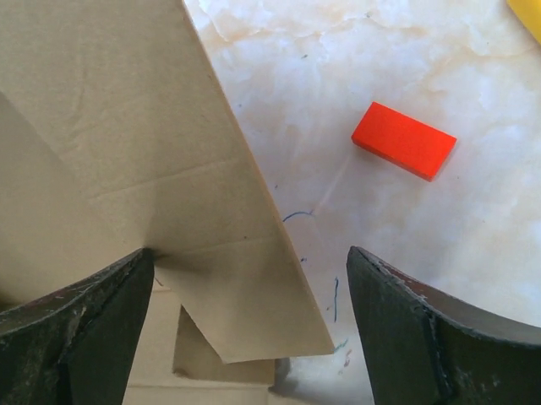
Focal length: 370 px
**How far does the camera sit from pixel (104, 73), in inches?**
Roughly 4.0 in.

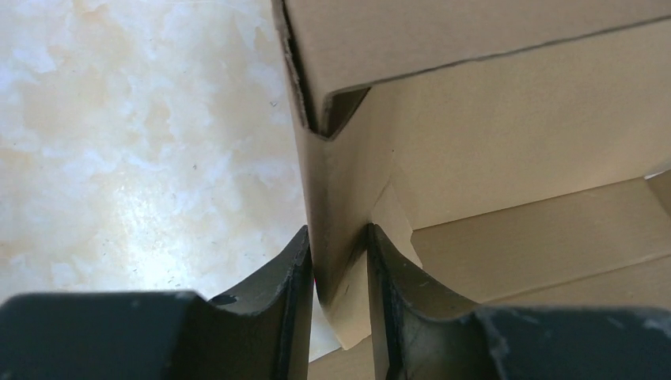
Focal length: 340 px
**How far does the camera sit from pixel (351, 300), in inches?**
Roughly 6.2 in.

